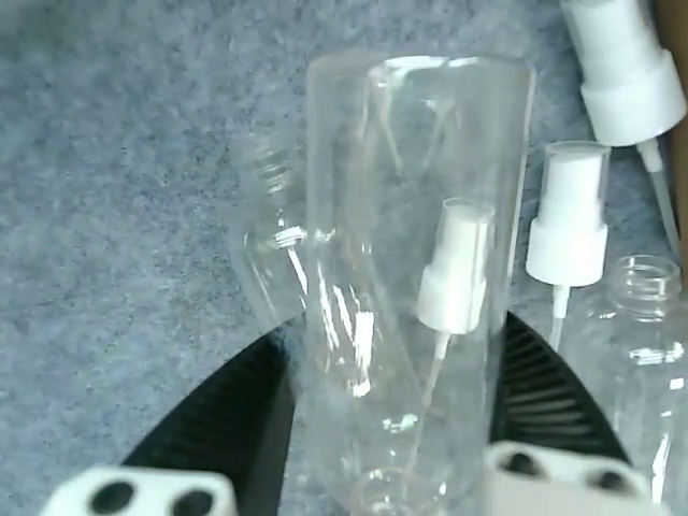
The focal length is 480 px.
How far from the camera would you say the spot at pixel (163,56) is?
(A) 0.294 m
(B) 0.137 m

(B) 0.137 m

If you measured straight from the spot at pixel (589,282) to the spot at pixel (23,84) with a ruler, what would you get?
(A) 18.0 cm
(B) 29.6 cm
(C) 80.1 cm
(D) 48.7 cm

(A) 18.0 cm

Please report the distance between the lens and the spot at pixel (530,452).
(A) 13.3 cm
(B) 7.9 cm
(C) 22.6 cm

(B) 7.9 cm

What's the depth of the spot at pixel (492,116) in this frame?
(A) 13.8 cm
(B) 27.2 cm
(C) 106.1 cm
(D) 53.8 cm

(A) 13.8 cm

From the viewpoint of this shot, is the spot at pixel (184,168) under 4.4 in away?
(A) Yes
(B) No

(B) No

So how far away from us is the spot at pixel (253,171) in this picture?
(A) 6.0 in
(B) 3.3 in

(A) 6.0 in

